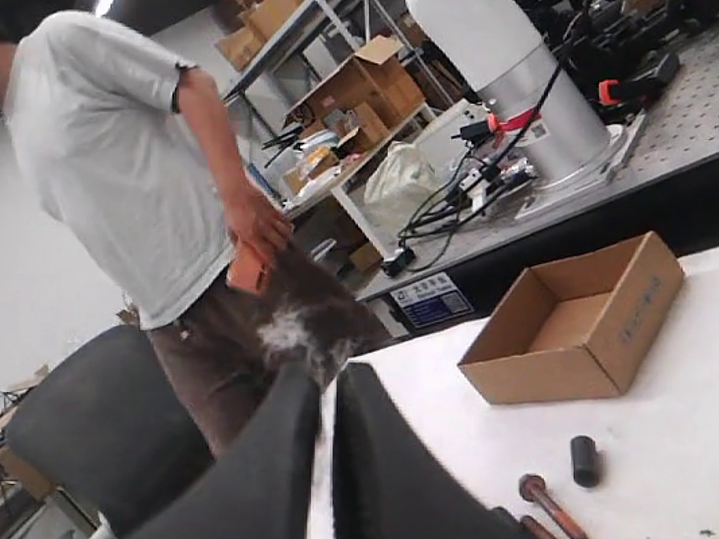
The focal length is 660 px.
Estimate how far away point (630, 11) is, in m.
1.12
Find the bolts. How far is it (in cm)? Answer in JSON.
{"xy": [551, 507], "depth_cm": 45.5}
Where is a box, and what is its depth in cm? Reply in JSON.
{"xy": [578, 322], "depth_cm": 63.8}
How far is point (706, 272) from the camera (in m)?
0.56
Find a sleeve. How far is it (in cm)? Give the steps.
Position in the image: (583, 461)
Edges: (582, 435), (589, 488)
Span in the image = √((589 - 582)² + (488 - 435)²) = 53 px
Physical span ≈ 3.8 cm
Depth = focal length · physical span / span in the image = 660 · 3.8 / 53 = 47.3 cm
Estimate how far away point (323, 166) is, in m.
4.08
